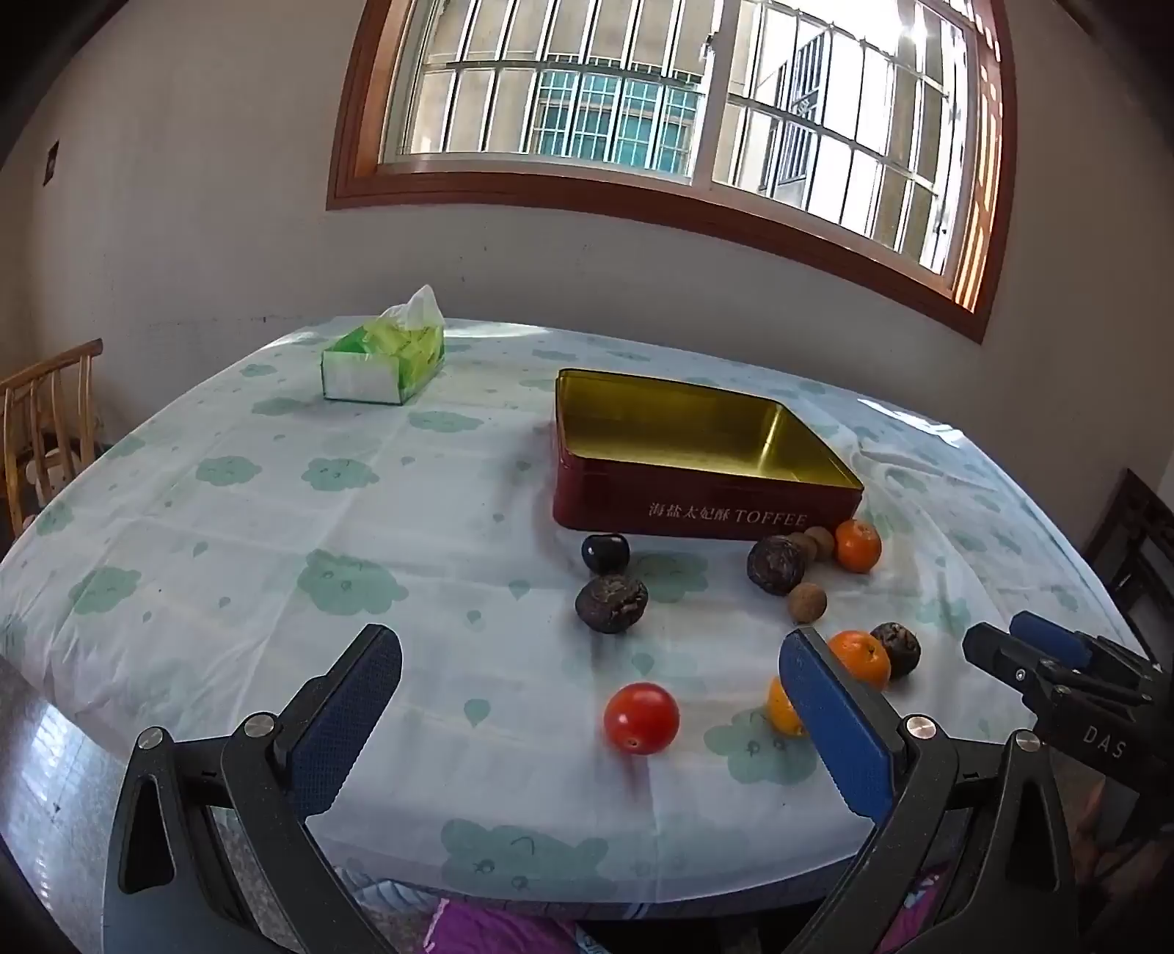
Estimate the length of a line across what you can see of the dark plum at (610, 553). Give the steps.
True span ≈ 2.8 cm
Opposite edges: (582, 555), (630, 553)
Span in the image = √((630 − 582)² + (555 − 553)²) = 48 px
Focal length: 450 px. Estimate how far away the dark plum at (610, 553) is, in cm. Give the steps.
Depth = focal length × true span / span in the image = 450 × 2.8 / 48 = 26.2 cm
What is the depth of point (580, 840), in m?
0.133
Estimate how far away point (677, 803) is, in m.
0.150
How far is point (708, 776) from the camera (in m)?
0.161
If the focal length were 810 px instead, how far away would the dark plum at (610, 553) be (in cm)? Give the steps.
Depth = focal length × true span / span in the image = 810 × 2.8 / 48 = 47.2 cm
